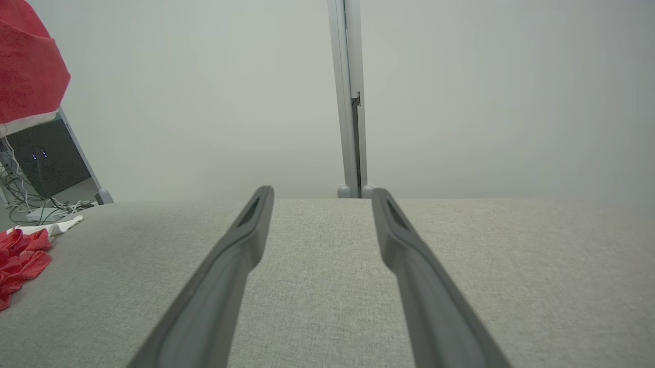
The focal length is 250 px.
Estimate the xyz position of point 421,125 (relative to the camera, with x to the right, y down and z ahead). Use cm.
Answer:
(23.4, -13.6, 61.6)

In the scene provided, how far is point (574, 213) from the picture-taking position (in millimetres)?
324

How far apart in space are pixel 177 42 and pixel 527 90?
863 millimetres

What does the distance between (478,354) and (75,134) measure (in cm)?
128.5

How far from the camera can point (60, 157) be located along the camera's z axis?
1.599 metres

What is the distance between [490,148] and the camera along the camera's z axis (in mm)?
600

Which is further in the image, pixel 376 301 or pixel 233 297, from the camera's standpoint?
pixel 376 301

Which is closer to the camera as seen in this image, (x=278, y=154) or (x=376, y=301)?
(x=376, y=301)

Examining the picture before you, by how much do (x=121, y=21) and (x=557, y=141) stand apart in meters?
1.162

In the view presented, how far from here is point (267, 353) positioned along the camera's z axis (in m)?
0.200

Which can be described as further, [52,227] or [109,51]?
[109,51]

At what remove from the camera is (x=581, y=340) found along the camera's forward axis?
0.584ft

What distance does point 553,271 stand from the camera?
0.786 ft

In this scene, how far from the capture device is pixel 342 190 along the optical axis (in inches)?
29.05

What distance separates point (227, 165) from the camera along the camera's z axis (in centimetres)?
79.3

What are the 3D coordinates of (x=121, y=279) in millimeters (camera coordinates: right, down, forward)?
(-253, 121, 299)

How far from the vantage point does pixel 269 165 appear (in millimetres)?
759

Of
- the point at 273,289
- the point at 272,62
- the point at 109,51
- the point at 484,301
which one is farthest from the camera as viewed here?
the point at 109,51

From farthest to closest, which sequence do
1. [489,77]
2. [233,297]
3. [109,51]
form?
[109,51]
[489,77]
[233,297]

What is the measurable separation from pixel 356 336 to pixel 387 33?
579 mm

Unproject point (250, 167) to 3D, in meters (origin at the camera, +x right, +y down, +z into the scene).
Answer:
(-0.234, -0.042, 0.777)

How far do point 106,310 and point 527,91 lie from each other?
802 mm

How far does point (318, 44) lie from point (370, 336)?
0.595 m
